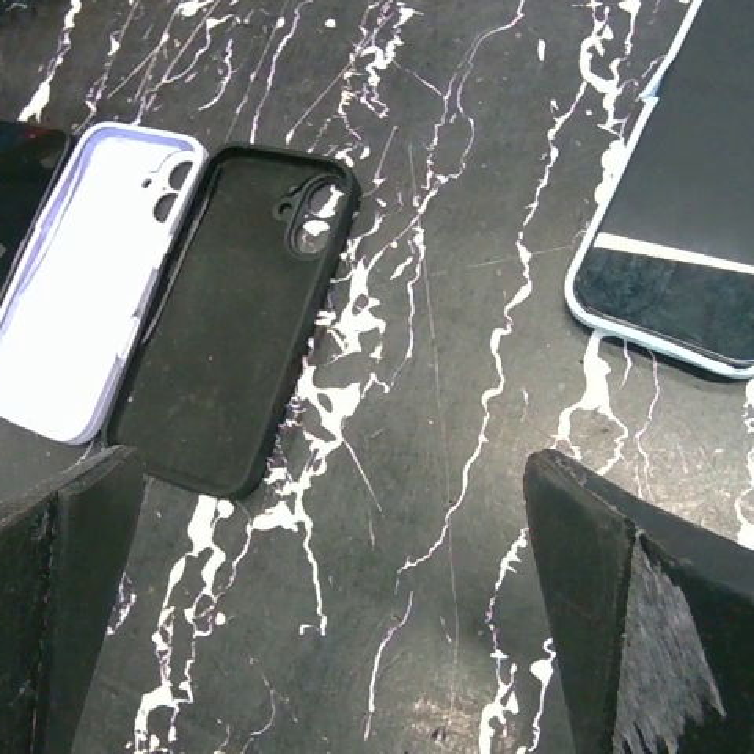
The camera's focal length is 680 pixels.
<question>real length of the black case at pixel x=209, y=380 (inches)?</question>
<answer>6.0 inches end to end.</answer>
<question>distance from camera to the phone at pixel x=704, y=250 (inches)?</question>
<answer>Around 9.3 inches.</answer>
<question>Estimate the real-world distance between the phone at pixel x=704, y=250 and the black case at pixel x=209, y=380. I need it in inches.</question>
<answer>That's roughly 7.8 inches.</answer>
